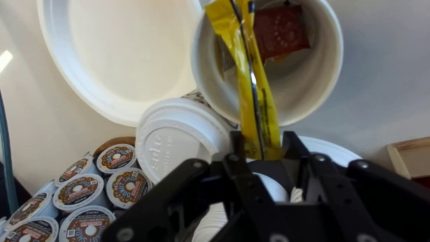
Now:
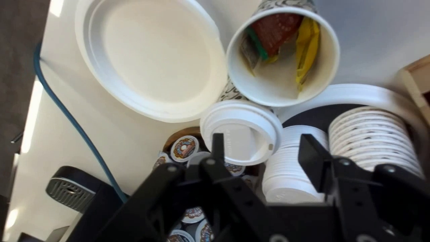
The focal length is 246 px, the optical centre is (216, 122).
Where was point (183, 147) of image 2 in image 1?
[116, 155]
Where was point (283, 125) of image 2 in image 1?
hidden
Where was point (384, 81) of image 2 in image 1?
[368, 152]
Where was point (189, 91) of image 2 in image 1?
[149, 92]
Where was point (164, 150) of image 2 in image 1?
[93, 154]
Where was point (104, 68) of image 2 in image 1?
[59, 28]
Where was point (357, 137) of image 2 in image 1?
hidden
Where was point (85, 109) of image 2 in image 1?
[20, 74]
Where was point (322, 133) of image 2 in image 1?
[284, 192]
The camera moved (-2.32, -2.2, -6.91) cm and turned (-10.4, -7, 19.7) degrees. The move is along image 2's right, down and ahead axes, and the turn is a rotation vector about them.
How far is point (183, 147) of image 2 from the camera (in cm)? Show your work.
In image 1: (116, 155)
Lens distortion: small
Without the rotation = (116, 155) rotated by (10.4, 7, -19.7) degrees = (159, 136)
Shift in x = 159 - 183 = -24 px
Pixels from centre = 159 - 216 = -57 px
Depth = (focal length * move right - pixels from centre * move ahead) / shift = (246 * (-2.32) - (-57) * (-6.91)) / (-24) = (-570.72 - 393.87) / (-24) = -964.59 / (-24) = 40.2 cm
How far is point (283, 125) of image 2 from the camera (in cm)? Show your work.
In image 1: hidden, so can't triangulate
Depth: about 36.9 cm
